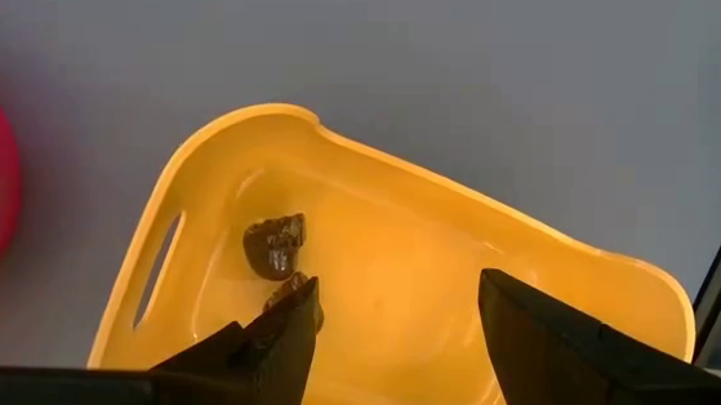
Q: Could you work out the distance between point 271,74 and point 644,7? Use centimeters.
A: 15.6
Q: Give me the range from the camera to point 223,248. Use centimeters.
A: 14.6
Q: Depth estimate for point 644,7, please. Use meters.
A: 0.177
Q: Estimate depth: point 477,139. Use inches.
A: 6.6
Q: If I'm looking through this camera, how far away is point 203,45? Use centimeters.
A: 14.3
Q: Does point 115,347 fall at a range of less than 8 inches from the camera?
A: yep
